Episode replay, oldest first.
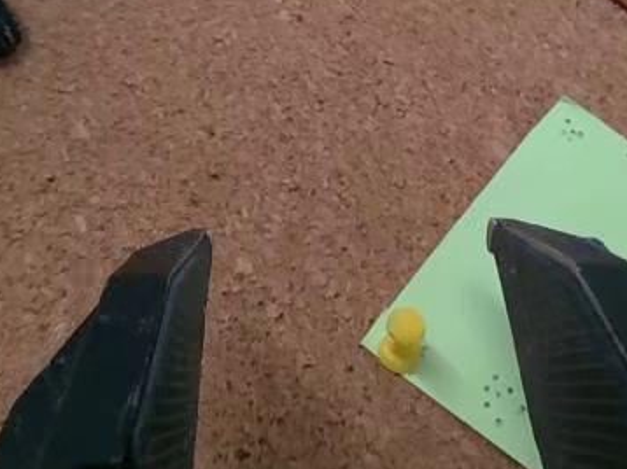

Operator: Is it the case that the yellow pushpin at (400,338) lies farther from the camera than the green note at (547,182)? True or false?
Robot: False
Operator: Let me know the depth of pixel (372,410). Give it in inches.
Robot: 4.9 inches
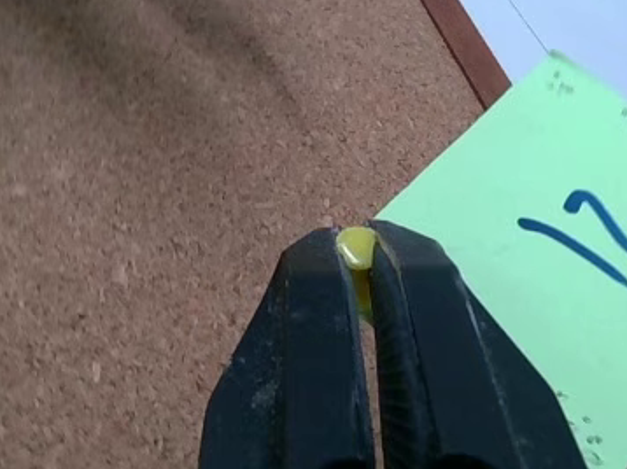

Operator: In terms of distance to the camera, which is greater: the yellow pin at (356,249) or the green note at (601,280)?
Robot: The green note
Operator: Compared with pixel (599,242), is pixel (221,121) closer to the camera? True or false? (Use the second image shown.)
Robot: False
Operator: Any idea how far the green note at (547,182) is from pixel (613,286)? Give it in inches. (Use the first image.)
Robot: 3.0 inches
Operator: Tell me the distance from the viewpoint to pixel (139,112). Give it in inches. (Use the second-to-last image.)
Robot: 6.2 inches
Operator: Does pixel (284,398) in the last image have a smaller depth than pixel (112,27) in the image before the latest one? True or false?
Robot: True
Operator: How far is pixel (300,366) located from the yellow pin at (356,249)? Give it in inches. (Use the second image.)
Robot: 1.2 inches
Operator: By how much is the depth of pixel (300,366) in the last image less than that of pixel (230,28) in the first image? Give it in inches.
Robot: 4.1 inches
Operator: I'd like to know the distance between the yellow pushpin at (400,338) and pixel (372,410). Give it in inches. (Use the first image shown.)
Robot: 0.6 inches
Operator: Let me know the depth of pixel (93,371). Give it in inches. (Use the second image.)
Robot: 6.2 inches
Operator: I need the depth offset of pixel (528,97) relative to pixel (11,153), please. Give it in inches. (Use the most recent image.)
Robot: -1.5 inches
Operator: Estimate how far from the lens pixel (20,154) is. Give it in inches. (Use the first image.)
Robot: 5.9 inches
